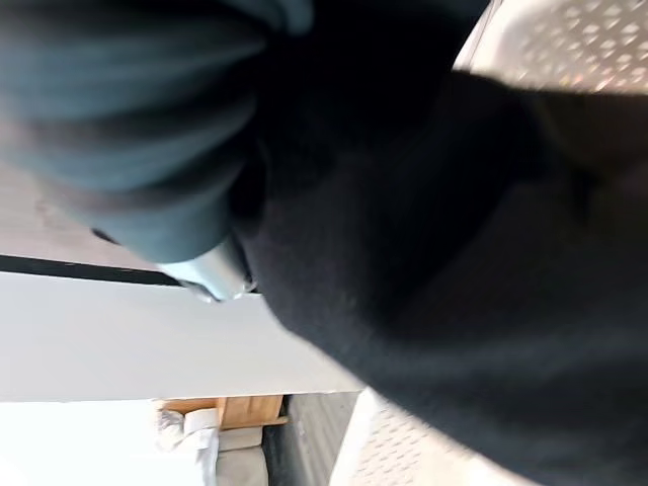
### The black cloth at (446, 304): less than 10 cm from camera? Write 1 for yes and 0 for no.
1

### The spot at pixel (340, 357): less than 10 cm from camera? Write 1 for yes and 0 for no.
1

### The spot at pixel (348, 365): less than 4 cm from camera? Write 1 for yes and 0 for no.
0

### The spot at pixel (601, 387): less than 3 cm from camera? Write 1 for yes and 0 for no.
0

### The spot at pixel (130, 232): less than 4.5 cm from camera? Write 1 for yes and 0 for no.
0

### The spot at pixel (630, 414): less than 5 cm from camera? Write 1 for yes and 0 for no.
0

